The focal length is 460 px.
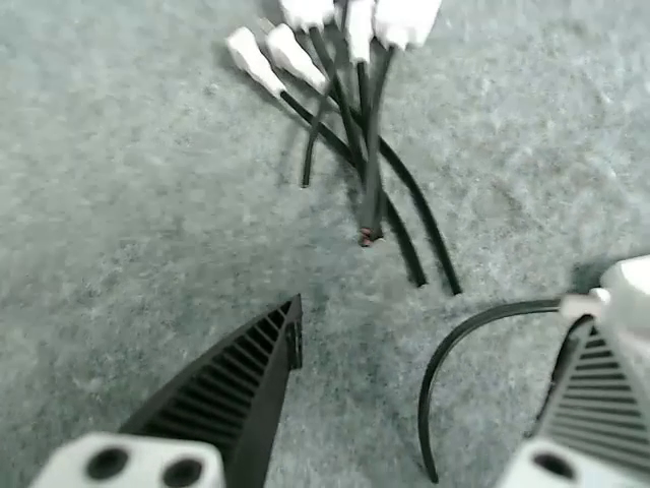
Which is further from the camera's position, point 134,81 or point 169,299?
point 134,81

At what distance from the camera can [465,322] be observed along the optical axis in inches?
7.81

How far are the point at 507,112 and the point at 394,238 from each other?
87mm

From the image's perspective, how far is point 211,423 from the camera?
0.09 meters

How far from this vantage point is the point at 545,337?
7.59 inches

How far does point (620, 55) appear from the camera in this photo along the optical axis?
23.2 centimetres

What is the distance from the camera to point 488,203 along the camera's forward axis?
21.4cm

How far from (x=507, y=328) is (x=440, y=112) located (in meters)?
0.11

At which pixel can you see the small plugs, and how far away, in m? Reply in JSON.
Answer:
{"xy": [291, 54], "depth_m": 0.239}

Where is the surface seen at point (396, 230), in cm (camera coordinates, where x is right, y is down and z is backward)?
(3.3, -0.7, -21.4)

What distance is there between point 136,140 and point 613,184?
239mm

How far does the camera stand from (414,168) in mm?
225

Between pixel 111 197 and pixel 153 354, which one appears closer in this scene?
pixel 153 354

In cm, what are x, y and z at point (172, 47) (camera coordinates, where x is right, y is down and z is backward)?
(-9.0, -11.6, -27.1)

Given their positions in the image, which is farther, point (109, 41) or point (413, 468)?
point (109, 41)

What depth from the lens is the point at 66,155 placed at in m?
0.25

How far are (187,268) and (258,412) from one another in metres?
0.14

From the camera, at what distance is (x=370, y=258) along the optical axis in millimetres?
211
